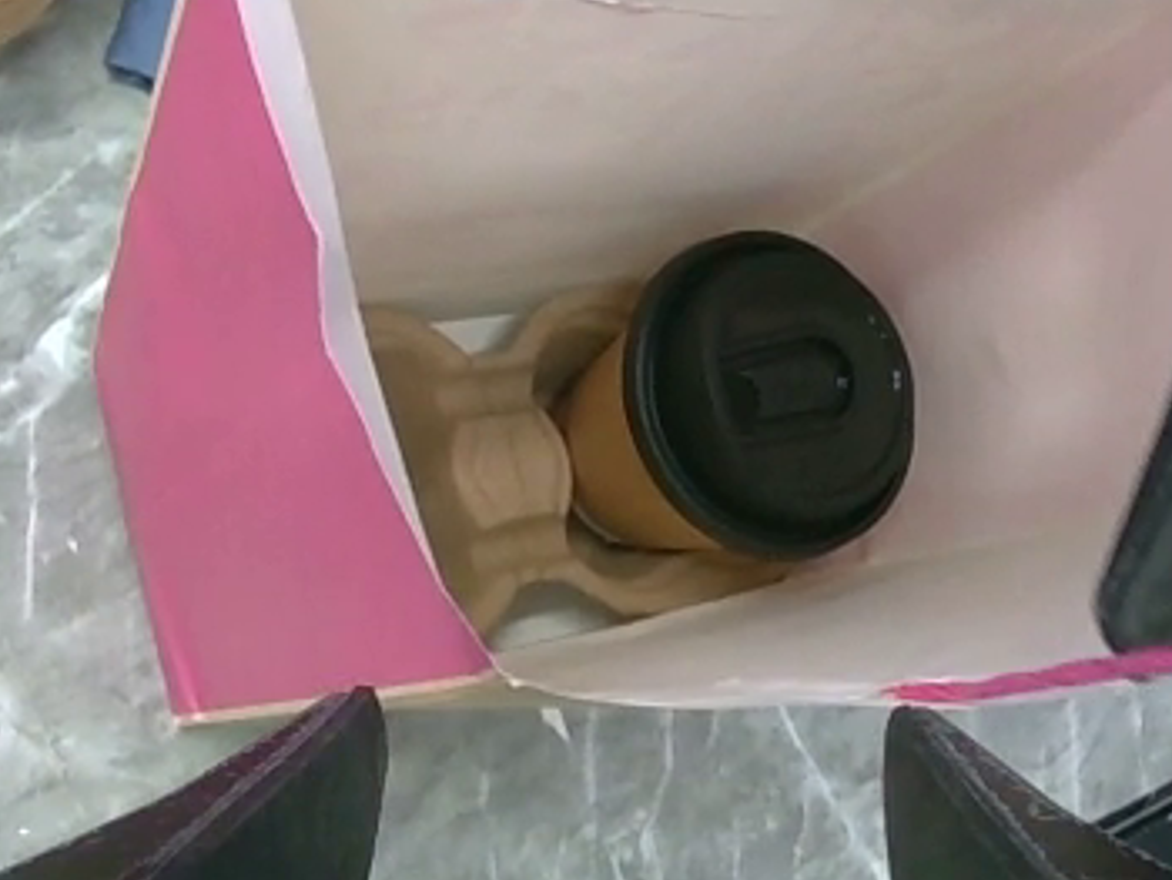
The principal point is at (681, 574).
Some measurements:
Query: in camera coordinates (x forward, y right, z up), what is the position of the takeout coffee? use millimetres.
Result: (340, 15, 39)
